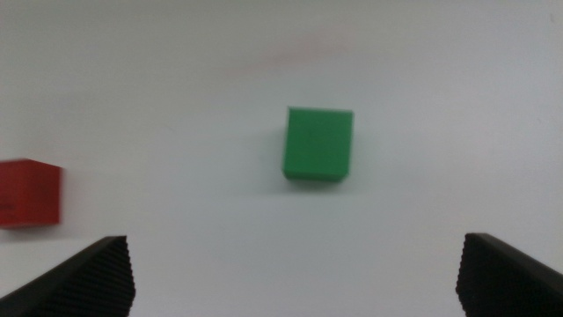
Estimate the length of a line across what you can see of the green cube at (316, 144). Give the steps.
Actual size ≈ 4.9 cm
Edges: (285, 142), (351, 147)
Size in the image = sqrt((351 - 285)^2 + (147 - 142)^2) = 66 px
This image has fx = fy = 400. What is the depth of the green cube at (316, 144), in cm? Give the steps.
Distance from the camera = focal length * actual size / size in the image = 400 * 4.9 / 66 = 29.7 cm
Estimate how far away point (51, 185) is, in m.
0.33
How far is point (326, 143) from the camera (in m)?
0.29
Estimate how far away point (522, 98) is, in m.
0.34
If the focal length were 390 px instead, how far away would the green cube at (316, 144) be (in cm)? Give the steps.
Distance from the camera = focal length * actual size / size in the image = 390 * 4.9 / 66 = 29.0 cm
